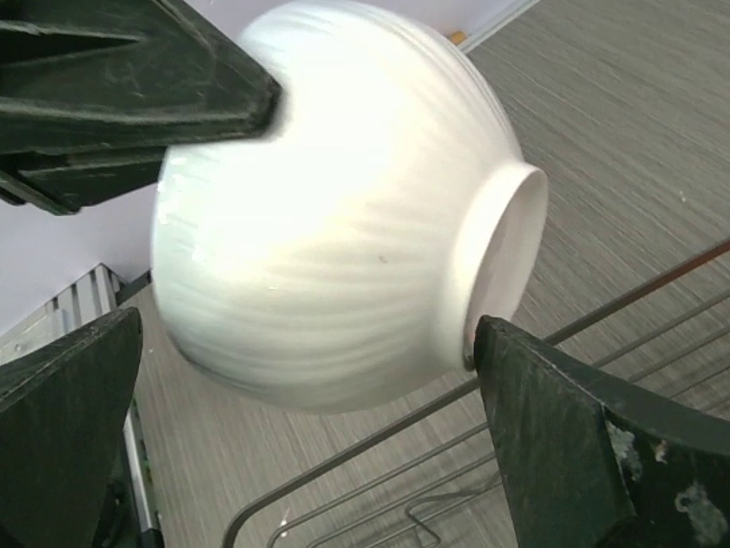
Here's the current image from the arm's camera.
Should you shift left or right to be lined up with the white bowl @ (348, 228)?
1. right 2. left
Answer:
1
